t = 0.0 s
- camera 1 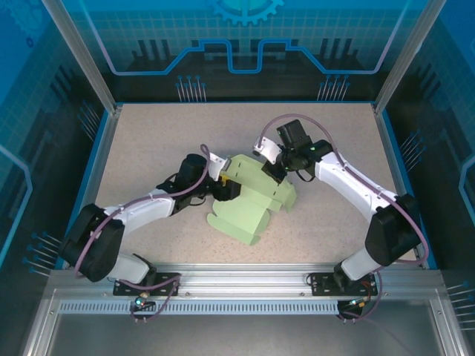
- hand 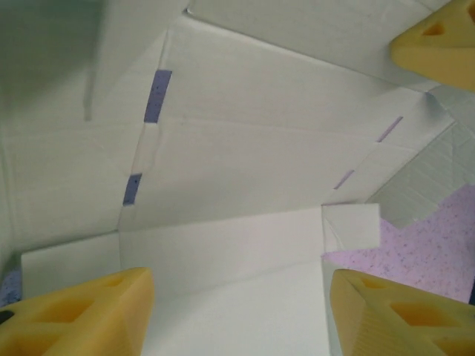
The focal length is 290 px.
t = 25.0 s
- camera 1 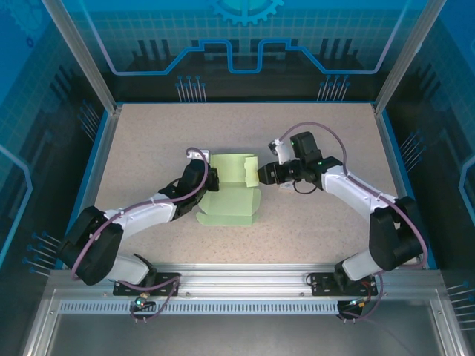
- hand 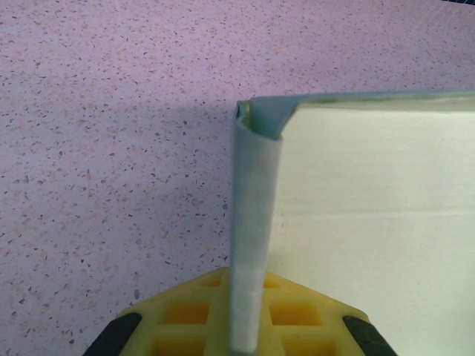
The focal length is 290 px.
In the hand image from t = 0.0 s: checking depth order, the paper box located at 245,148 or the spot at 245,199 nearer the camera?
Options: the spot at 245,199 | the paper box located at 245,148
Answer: the paper box located at 245,148
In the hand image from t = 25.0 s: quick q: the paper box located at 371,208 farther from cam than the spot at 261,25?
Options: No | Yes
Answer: No
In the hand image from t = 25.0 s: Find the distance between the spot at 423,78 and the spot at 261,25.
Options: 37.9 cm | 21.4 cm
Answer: 21.4 cm
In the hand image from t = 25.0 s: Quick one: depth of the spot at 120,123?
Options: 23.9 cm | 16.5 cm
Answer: 23.9 cm
